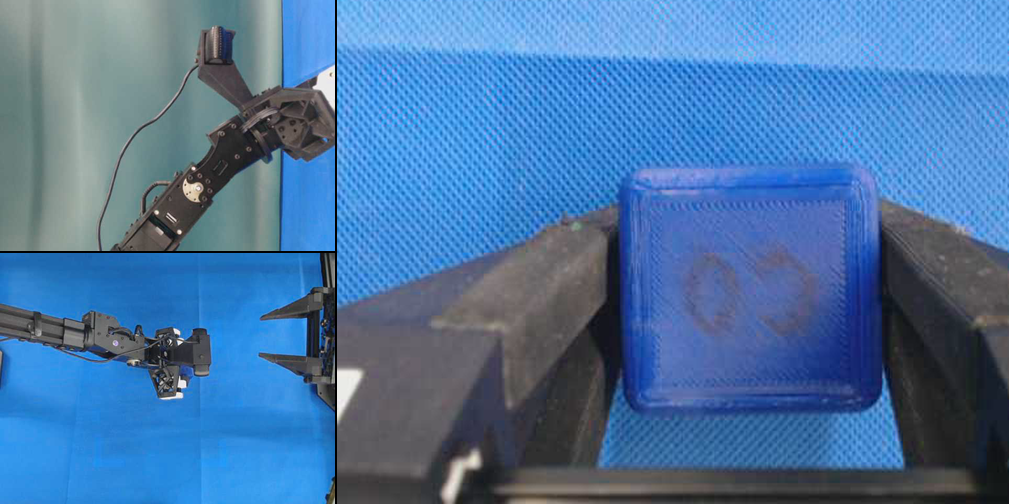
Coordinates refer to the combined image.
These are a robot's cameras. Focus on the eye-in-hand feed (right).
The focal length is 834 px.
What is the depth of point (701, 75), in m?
0.17
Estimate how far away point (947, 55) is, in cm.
17.3
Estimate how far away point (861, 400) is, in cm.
13.3
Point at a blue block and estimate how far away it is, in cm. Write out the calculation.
Pixel: (747, 283)
Edges: (621, 290), (879, 286)
Size in pixels = √((879 − 621)² + (290 − 286)²) = 258 px
Actual size ≈ 4.1 cm
Depth = focal length × actual size / size in pixels = 834 × 4.1 / 258 = 13.3 cm
